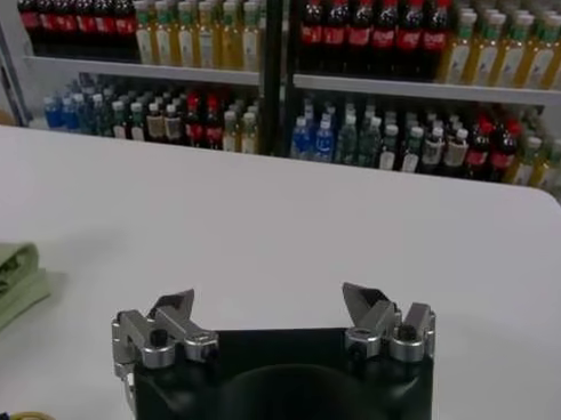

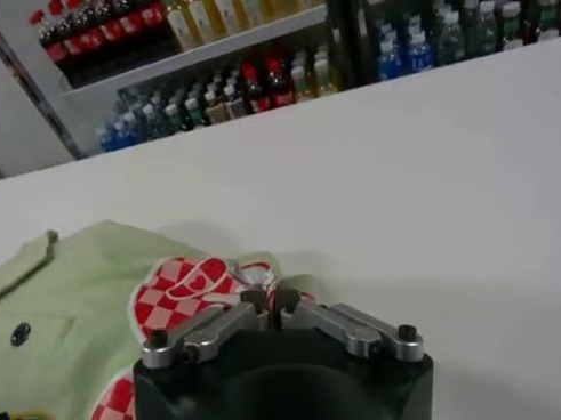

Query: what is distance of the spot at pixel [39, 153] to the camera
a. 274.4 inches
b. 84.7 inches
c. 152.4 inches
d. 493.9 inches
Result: b.
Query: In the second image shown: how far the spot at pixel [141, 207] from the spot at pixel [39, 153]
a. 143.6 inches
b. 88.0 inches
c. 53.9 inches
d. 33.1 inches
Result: b.
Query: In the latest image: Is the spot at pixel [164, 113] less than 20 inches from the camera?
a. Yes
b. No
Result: b.
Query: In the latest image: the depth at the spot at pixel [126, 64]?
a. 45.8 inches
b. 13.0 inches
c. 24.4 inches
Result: a.
